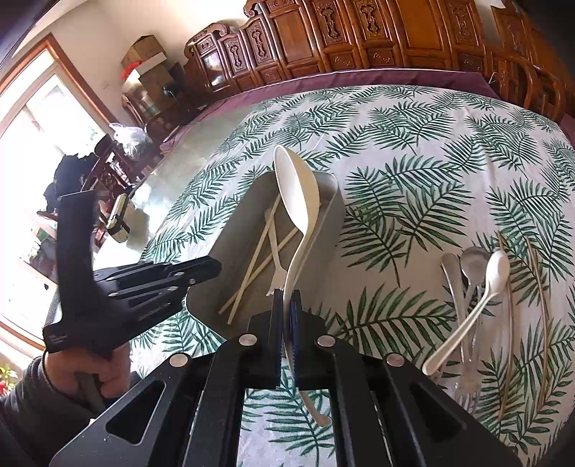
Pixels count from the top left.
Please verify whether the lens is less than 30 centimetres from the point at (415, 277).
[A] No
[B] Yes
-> B
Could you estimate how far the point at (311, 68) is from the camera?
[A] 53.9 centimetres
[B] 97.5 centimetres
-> B
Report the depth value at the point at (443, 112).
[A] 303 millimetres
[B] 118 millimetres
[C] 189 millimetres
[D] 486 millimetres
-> A
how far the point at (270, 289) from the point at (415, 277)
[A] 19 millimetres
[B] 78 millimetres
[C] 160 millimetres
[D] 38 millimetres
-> C
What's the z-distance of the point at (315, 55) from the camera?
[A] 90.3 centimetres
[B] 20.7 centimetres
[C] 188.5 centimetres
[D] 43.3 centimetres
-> A
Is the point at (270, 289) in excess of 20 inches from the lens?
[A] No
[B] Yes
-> A
